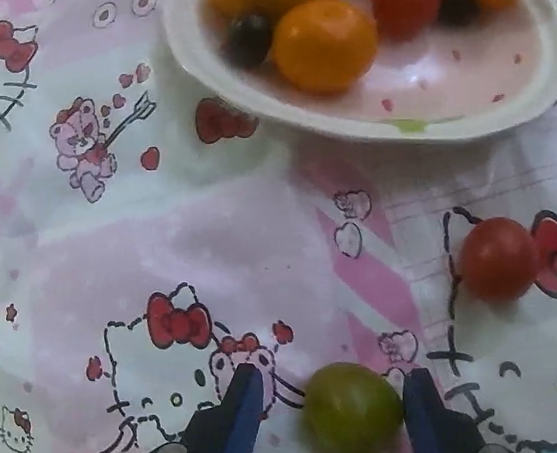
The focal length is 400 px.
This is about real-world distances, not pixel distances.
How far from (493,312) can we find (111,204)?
0.509 feet

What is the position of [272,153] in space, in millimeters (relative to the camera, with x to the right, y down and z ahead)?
(-3, -29, 159)

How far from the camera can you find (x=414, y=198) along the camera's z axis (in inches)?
5.97

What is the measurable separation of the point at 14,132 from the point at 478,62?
223 mm

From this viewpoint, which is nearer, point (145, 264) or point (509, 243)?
point (509, 243)

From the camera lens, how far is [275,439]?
0.121 metres

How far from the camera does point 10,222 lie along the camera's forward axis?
14.2 cm

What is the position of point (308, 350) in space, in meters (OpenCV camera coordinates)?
(0.010, 0.042, 0.134)

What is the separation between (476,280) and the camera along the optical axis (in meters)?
0.130

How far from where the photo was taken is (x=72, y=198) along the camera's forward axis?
152 millimetres

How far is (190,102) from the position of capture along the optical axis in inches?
6.61

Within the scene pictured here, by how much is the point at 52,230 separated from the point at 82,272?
2.3 centimetres

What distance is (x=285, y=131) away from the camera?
16.1 cm

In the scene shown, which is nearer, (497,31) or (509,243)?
(509,243)

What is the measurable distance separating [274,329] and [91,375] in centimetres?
7.0

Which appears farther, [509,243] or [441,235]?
[441,235]

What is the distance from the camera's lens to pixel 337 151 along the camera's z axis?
15.8 cm

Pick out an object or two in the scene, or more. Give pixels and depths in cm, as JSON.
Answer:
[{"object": "small round red tomato", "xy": [497, 256], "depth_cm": 12.4}, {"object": "small round green fruit", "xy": [351, 409], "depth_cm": 10.9}]
